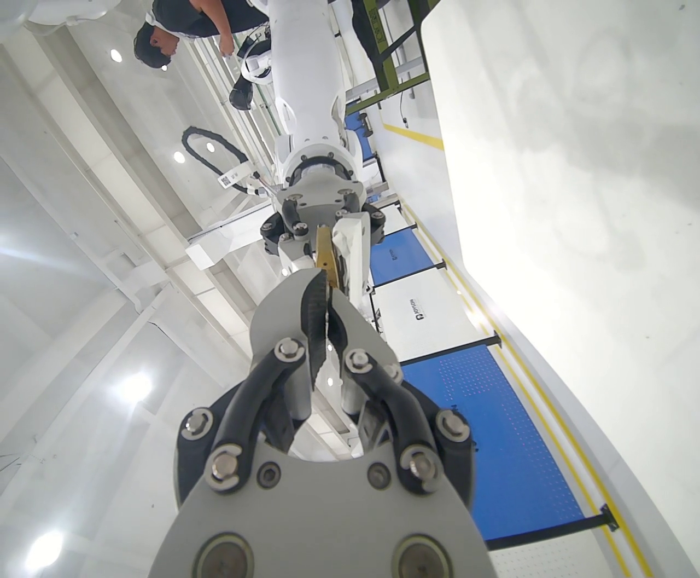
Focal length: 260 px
**Question:** Let me know how far beyond pixel x=344, y=300 pixel x=117, y=85 sits along the viewing direction. Report lengths in m.
**Answer:** 3.21 m

**Question:** quick q: pixel x=304, y=122 under 0.5 m from the cam? Return a boolean.
**Answer:** True

**Question:** In terms of distance from the camera, does pixel x=203, y=98 exceed pixel x=97, y=158? Return a boolean.
**Answer:** True

**Question:** Tell me the distance between the camera and pixel x=558, y=372. Report lengths in m.
**Answer:** 0.43 m

**Question:** For this image, determine the depth of pixel x=145, y=394. Report lengths in m.
**Answer:** 2.77 m

**Question:** What's the distance between pixel x=97, y=158 and pixel x=145, y=394? Report lengths in m.
**Answer:** 2.77 m

